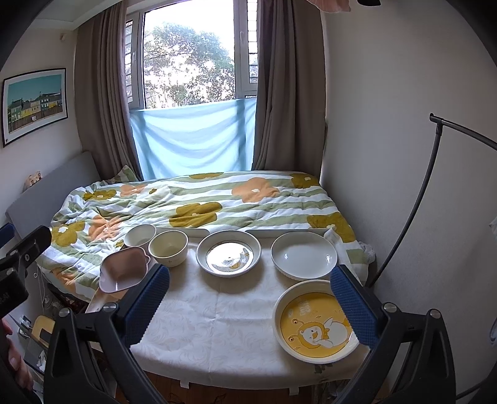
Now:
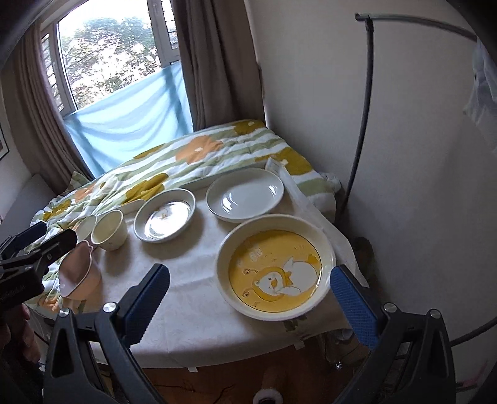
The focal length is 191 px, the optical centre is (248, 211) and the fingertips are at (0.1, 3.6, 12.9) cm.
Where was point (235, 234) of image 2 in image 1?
[293, 290]
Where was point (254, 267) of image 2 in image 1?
[301, 319]
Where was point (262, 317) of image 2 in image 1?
[303, 359]
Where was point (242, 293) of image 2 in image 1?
[288, 337]
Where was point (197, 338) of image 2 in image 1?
[239, 366]
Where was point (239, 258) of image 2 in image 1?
[290, 309]
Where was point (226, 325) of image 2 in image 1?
[267, 360]
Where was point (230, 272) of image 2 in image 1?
[281, 319]
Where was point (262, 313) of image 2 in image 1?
[301, 356]
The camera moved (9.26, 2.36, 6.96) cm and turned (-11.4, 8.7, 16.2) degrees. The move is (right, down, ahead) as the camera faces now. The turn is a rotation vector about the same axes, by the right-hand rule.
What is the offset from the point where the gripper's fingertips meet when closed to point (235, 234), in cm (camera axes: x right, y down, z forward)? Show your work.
In image 1: (293, 290)
Lens distortion: too large to triangulate
Depth: about 34.1 cm
Right of the camera = (x - centre x) * depth / focal length = (235 - 248) * 34.1 / 191 = -2.3 cm
Down from the camera = (y - centre y) * depth / focal length = (234 - 211) * 34.1 / 191 = 4.1 cm
Offset = (right, down, depth) - fingertips = (-2.3, 4.1, 34.1) - (0.1, 3.6, 12.9) = (-2.4, 0.5, 21.2) cm
Between the fingers? no
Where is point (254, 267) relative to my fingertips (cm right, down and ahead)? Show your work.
In image 1: (301, 319)
Lens distortion: too large to triangulate
Depth: about 31.7 cm
Right of the camera: about 1.0 cm
Down from the camera: about 9.5 cm
Offset = (right, down, depth) - fingertips = (1.0, 9.5, 31.7) - (0.1, 3.6, 12.9) = (0.9, 5.9, 18.8) cm
Between the fingers? no
